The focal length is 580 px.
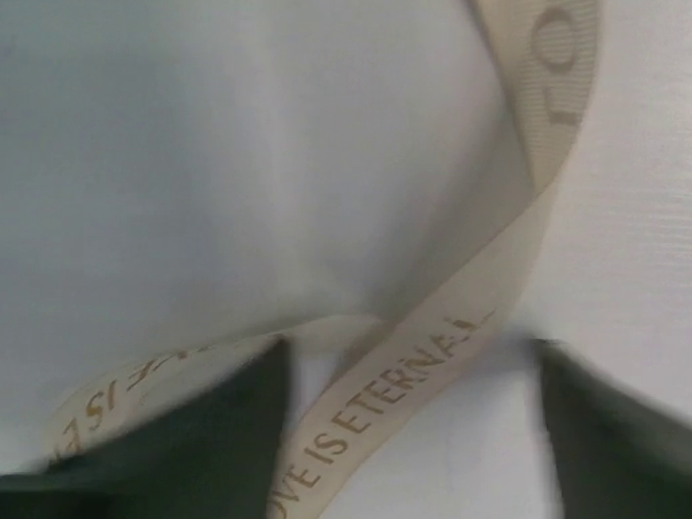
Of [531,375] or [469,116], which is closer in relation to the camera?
[469,116]

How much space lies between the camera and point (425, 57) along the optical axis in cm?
11.1

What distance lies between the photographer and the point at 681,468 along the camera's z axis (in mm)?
64

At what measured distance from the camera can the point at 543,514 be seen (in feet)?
0.594

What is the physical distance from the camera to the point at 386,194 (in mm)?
127

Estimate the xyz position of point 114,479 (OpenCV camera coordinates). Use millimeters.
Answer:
(-26, 25, 67)

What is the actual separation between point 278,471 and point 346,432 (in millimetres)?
40

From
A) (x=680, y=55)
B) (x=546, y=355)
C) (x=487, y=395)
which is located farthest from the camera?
(x=487, y=395)

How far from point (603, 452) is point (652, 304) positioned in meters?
0.060

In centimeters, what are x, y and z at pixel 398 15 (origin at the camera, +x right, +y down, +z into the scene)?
(1.0, -4.5, 10.8)

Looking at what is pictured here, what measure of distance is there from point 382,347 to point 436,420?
0.031 m

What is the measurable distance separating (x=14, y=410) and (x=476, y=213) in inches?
5.74

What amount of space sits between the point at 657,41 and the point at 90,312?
5.67 inches

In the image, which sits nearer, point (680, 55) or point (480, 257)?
point (680, 55)

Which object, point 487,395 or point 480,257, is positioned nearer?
point 480,257

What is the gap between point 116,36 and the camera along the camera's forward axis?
11.8 cm

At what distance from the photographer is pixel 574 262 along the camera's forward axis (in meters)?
0.131

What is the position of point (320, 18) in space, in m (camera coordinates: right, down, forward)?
(-0.004, -0.045, 0.110)

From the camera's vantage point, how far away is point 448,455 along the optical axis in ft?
0.558

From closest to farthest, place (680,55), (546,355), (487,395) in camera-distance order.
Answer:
(680,55)
(546,355)
(487,395)

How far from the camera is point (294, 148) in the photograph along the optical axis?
125 millimetres

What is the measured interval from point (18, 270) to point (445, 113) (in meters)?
0.110

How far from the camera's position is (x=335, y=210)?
0.131 meters
